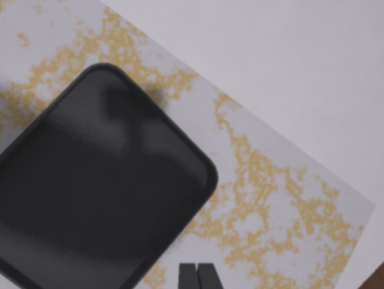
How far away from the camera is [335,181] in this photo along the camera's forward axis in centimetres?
44.9

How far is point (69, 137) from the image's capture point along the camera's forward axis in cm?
32.7

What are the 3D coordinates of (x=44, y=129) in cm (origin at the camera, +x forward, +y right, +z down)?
(31.8, -14.5, -1.4)

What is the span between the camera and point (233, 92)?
39.8 cm

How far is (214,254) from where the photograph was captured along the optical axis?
1.273 feet

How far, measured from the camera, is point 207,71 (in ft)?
1.267

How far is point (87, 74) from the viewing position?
329 millimetres

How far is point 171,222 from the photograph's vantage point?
366mm

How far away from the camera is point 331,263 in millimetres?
449

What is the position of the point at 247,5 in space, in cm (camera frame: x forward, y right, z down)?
(40.4, 6.3, -15.9)

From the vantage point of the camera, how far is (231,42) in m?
0.397
